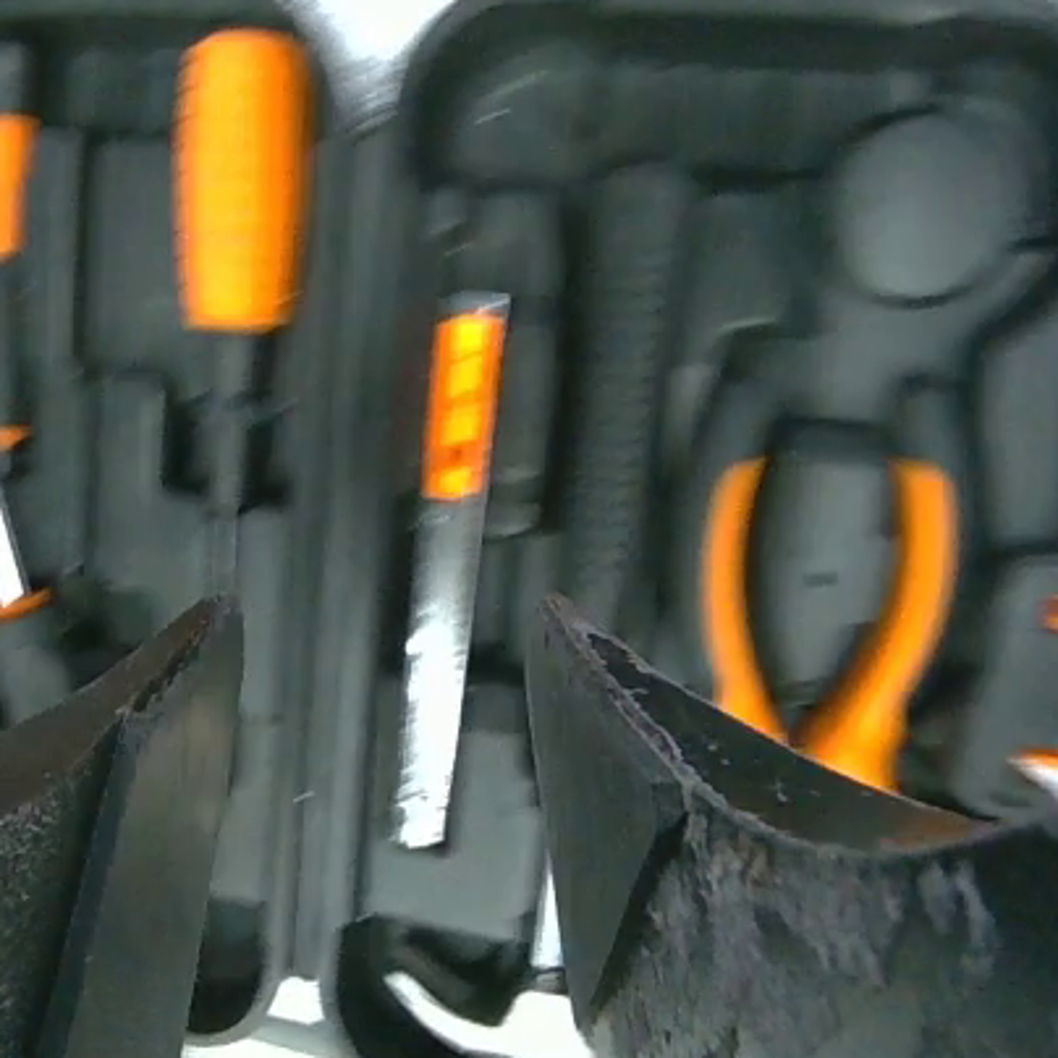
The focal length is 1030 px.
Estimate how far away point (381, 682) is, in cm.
23.5
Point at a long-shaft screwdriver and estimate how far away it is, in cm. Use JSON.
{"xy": [6, 129], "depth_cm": 23.9}
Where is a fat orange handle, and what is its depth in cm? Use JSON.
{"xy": [239, 129], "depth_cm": 22.0}
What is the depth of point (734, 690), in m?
0.215
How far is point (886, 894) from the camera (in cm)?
4.4
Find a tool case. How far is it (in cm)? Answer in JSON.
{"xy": [834, 208], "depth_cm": 20.0}
